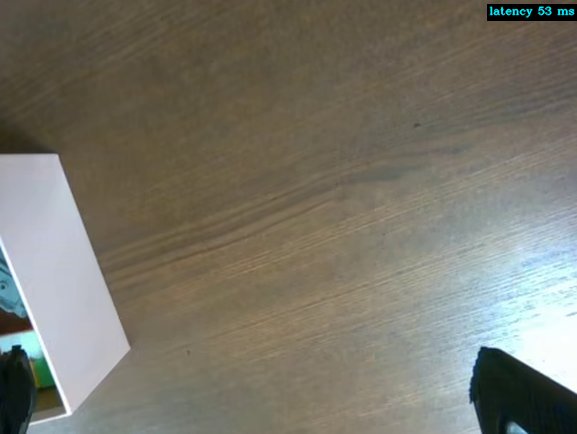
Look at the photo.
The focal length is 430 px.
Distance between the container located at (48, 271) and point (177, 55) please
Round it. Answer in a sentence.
I'd say 8 inches.

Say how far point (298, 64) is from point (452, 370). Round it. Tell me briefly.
Around 11 inches.

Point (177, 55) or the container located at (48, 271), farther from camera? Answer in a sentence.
Point (177, 55) sits farther back.

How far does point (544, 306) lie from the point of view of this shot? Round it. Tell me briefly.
14 inches from the camera.

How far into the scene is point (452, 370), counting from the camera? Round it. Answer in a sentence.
Its depth is about 15 inches.

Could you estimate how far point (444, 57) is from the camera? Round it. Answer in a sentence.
Point (444, 57) sits about 13 inches away.

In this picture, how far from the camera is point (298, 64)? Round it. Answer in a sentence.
It's roughly 13 inches from the lens.

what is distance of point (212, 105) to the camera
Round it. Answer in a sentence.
The depth is 14 inches.

